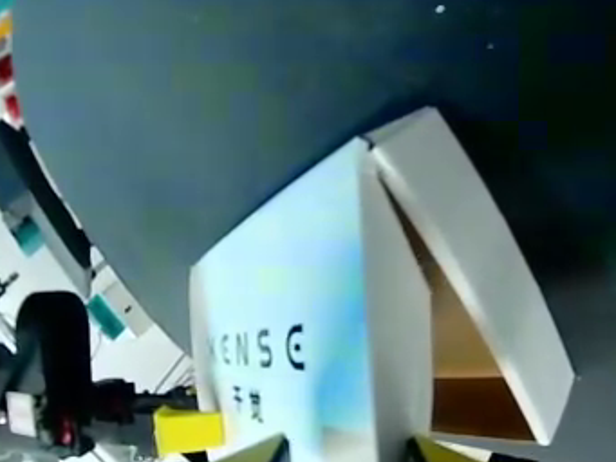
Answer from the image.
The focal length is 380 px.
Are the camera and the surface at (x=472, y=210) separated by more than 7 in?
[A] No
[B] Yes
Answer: A
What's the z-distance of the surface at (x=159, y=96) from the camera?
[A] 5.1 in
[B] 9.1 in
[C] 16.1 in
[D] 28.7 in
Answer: B
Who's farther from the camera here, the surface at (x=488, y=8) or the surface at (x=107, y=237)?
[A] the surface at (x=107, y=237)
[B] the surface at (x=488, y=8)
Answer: A
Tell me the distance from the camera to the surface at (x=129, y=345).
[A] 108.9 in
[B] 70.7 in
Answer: A
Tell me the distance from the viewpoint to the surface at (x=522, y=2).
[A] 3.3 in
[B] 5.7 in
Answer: A
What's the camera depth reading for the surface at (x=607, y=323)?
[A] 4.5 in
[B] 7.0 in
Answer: A
